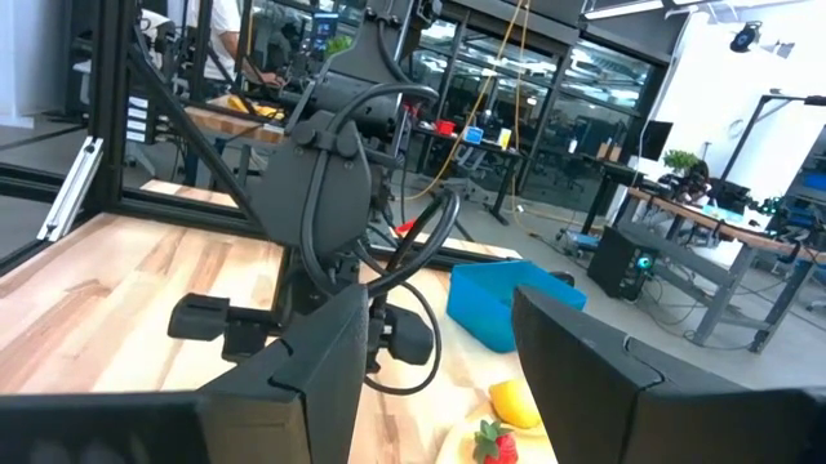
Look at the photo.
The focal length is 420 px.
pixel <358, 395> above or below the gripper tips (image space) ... below
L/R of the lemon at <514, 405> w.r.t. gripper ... right
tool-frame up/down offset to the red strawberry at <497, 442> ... 23 cm down
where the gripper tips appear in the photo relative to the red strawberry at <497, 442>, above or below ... above
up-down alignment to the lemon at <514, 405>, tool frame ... 24 cm down
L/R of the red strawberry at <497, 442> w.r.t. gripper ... right
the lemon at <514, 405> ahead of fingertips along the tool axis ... 22 cm
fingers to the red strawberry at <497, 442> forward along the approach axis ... 16 cm
